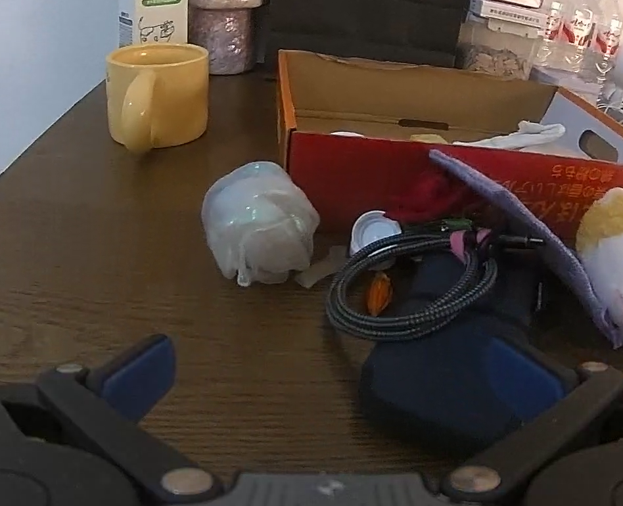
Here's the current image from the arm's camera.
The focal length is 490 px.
pixel 383,45 depth (from camera) (centimeters) = 60.7
depth order pixel 208,2 vs pixel 31,375 - farther = pixel 208,2
pixel 421,281 depth (from camera) (centimeters) = 25.8
depth at pixel 301,386 (centimeters) = 22.5
closer: pixel 123,2 or pixel 152,374 = pixel 152,374
3D distance between pixel 383,45 and pixel 123,2 (centimeters) = 34.6
